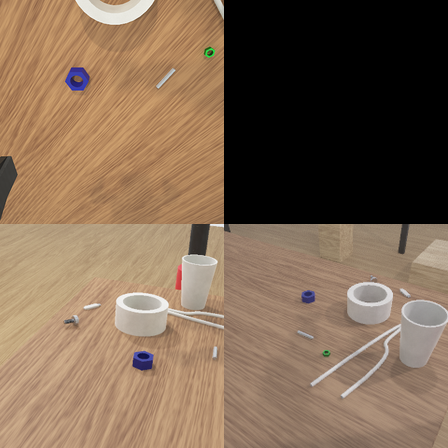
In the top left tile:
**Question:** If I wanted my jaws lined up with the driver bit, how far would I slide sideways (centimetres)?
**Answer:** 8 centimetres right.

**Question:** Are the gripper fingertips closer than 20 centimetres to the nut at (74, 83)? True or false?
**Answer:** False.

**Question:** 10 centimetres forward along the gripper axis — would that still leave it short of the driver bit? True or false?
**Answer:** True.

